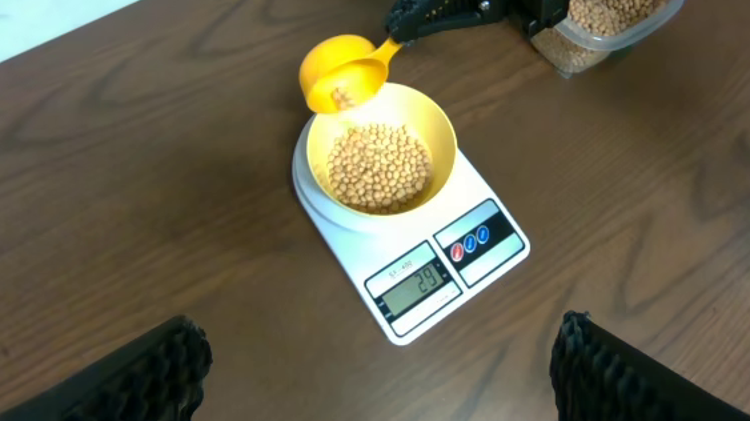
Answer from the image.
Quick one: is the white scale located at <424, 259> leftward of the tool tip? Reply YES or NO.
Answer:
NO
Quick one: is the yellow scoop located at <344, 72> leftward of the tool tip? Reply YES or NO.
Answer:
YES
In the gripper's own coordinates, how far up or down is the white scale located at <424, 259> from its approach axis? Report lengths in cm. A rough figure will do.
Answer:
down 15 cm
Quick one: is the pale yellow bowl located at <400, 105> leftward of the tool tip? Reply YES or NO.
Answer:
NO
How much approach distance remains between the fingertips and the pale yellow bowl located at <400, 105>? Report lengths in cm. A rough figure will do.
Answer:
approximately 30 cm
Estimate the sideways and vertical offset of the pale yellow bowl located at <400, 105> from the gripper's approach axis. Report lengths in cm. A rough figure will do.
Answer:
right 1 cm, down 3 cm
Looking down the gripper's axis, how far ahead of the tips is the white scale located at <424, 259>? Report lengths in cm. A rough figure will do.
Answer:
approximately 24 cm
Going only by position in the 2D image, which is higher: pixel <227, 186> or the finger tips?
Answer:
pixel <227, 186>
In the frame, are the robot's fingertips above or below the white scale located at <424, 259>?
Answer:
below
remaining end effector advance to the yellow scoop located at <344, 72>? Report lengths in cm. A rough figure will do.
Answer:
approximately 23 cm
